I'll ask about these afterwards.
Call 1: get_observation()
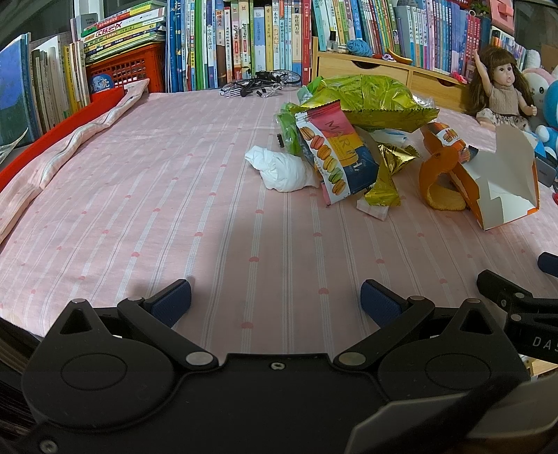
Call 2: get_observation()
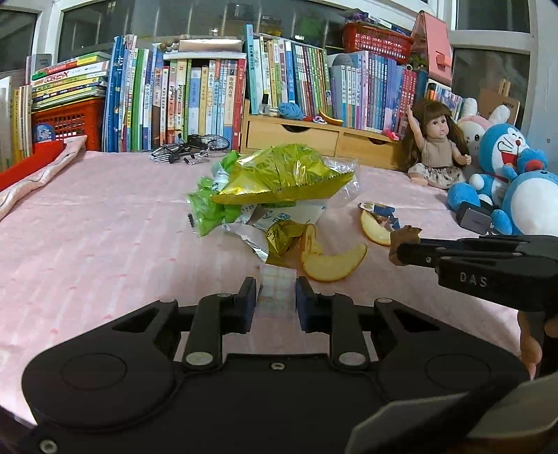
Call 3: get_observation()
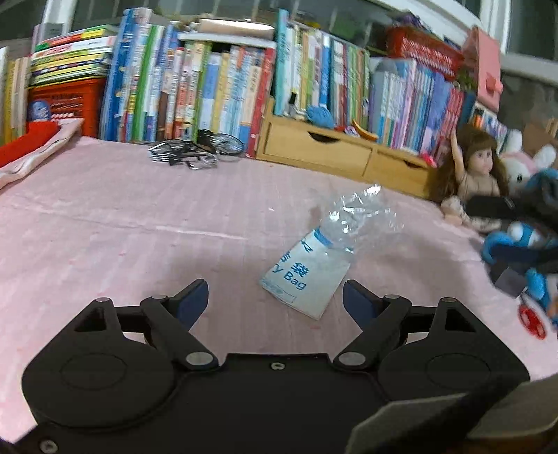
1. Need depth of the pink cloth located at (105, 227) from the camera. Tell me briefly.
About 9.3 inches.
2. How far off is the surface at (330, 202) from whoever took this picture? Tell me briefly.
Around 16.4 inches.
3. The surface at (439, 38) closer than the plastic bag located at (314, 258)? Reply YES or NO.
NO
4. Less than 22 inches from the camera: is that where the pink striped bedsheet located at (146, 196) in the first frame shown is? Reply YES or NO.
YES
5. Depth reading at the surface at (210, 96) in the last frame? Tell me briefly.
Its depth is about 20.4 inches.
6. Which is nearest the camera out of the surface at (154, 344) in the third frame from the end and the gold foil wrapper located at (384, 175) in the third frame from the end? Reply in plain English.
Going with the surface at (154, 344) in the third frame from the end.
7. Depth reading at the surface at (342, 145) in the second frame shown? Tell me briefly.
It's 26.6 inches away.
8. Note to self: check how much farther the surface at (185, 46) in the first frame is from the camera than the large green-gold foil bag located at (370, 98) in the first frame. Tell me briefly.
10.4 inches farther.
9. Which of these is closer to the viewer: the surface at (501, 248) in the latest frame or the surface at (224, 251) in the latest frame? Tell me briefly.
That's the surface at (224, 251) in the latest frame.
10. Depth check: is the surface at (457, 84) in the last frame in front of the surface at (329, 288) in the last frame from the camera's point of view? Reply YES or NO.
NO
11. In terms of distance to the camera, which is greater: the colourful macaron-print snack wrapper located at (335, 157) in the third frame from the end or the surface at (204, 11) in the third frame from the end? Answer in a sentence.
The surface at (204, 11) in the third frame from the end sits farther back.
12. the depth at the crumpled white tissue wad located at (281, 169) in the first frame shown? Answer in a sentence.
The camera is 8.8 inches from the crumpled white tissue wad located at (281, 169) in the first frame shown.
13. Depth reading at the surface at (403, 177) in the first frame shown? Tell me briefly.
It's roughly 10.2 inches from the lens.
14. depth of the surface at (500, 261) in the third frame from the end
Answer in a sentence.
The surface at (500, 261) in the third frame from the end sits about 6.6 inches away.
